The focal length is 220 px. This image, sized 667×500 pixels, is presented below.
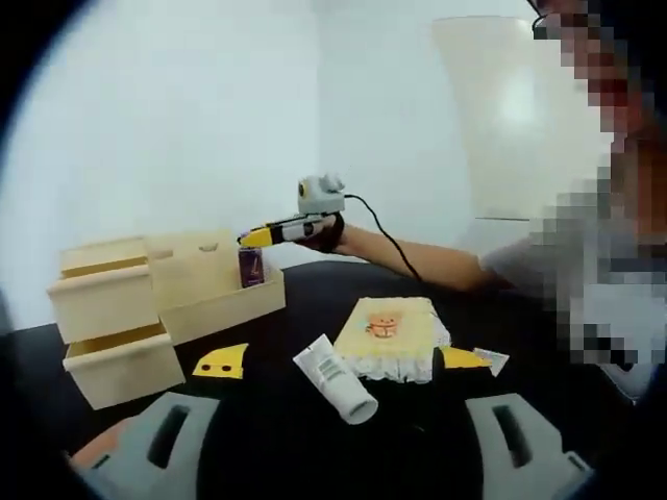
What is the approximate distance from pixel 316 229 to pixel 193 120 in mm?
427

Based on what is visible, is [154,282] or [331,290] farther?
[331,290]

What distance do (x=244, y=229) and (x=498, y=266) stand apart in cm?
58.4

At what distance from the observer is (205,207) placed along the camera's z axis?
1.485ft

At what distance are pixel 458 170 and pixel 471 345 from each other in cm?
46.0

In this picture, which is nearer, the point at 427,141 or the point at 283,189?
the point at 427,141

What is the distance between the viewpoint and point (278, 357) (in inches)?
8.58

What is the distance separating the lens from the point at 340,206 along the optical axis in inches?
14.82

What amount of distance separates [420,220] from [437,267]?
0.812ft

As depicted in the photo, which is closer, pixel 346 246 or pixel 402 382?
pixel 402 382

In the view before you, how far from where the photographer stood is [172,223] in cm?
38.4

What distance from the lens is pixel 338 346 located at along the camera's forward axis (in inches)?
8.69

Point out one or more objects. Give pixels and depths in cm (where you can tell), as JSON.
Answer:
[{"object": "black desk", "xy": [271, 438]}, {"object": "yellow frilly pouch", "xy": [388, 334], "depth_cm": 22.7}, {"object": "white tube", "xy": [335, 379], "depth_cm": 15.2}]

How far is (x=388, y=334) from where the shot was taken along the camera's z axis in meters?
0.227

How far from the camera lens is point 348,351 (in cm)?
20.8

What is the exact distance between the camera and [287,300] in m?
0.403

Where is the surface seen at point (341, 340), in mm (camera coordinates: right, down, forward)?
(4, 101, 233)

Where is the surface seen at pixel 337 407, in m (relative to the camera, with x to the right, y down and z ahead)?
(-0.001, 0.115, 0.131)
